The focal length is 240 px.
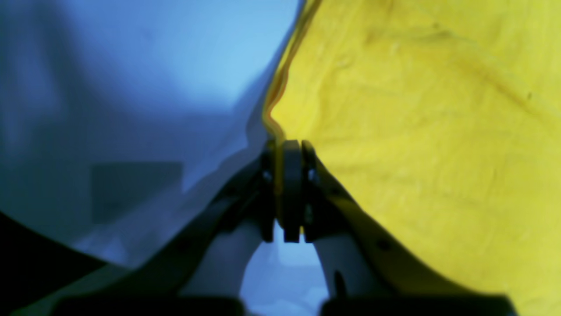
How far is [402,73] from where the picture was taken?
0.462 ft

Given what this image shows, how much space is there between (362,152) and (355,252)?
9.6 cm

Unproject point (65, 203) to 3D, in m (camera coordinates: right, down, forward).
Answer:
(-0.131, 0.026, 0.140)

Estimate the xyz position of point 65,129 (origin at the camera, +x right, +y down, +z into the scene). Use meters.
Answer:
(-0.127, -0.018, 0.135)

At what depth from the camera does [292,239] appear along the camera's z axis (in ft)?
0.324

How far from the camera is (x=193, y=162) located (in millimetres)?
137

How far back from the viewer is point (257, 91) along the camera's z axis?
134 millimetres

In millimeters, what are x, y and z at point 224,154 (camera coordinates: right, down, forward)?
(-35, -3, 137)

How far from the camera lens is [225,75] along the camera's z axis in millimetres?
133

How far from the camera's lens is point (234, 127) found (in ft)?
0.444

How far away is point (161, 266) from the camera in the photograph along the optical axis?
0.182ft

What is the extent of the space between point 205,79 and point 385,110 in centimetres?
10.8

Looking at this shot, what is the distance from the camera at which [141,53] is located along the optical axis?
13.1 cm

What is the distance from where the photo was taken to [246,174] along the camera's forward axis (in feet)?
0.309

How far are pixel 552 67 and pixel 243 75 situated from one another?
0.617 feet

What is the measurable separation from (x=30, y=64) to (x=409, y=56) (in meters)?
0.216

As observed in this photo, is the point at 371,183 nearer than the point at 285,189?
No

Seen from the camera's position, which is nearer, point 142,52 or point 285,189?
point 285,189

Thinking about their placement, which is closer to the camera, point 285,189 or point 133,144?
point 285,189

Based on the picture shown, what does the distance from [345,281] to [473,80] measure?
0.482 ft
